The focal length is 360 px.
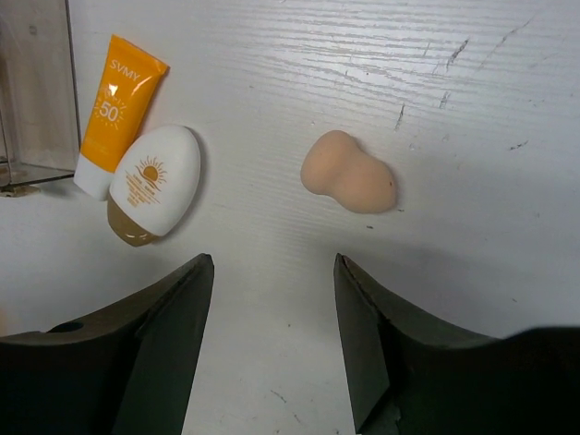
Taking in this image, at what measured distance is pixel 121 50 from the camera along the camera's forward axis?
24.9 cm

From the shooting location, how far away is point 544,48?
0.181 metres

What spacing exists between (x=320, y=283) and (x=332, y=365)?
66mm

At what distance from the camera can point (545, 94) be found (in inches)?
7.29

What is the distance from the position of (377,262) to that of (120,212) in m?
0.187

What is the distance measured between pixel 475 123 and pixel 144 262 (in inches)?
10.35

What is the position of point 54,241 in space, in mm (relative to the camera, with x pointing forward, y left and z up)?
(333, 219, -22)

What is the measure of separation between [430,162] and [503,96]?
4.9cm

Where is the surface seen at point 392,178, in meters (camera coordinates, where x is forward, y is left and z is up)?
(0.206, -0.058, 0.022)

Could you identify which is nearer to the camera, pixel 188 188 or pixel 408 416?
pixel 408 416

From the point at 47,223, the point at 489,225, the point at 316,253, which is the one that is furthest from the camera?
the point at 47,223

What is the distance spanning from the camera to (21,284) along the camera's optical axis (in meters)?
0.366

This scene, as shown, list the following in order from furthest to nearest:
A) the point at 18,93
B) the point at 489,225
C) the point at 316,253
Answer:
the point at 18,93 > the point at 316,253 > the point at 489,225

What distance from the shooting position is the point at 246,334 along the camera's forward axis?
285 millimetres

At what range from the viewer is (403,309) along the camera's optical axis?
0.090 meters

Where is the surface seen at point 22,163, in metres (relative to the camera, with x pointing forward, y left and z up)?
(0.322, 0.241, 0.049)

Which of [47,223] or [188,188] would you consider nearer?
[188,188]

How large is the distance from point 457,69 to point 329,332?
0.186 meters

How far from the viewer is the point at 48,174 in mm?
290

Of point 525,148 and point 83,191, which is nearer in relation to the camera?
point 525,148

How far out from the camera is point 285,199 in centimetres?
24.6

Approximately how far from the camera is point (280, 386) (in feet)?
0.941

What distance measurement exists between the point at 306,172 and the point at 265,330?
136mm
